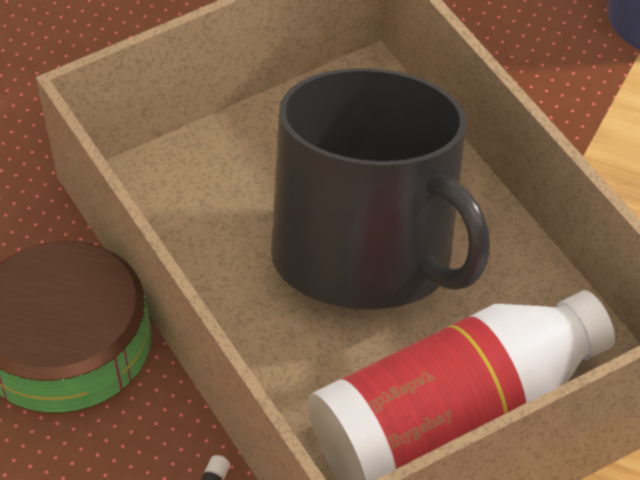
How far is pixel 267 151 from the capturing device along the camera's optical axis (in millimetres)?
1095

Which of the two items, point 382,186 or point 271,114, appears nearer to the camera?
point 382,186

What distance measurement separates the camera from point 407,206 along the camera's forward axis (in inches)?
37.92

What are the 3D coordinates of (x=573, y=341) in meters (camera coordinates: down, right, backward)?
(0.047, 0.117, -0.956)

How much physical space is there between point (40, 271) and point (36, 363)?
0.056 m

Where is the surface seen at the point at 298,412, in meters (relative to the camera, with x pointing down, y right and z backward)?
(0.082, -0.010, -0.985)

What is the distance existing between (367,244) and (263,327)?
0.264ft

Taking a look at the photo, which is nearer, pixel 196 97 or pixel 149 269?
pixel 149 269

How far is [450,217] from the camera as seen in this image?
3.258 feet

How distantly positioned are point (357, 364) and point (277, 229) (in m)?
0.076

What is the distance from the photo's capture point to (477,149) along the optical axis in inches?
42.70

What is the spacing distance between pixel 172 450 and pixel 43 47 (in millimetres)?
287

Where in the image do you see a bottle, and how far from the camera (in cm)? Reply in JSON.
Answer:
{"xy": [453, 383], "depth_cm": 92.7}

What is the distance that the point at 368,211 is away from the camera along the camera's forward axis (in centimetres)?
96.1

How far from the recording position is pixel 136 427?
3.243ft

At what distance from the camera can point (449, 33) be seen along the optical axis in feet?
3.457

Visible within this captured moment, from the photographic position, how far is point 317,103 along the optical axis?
1.017 m
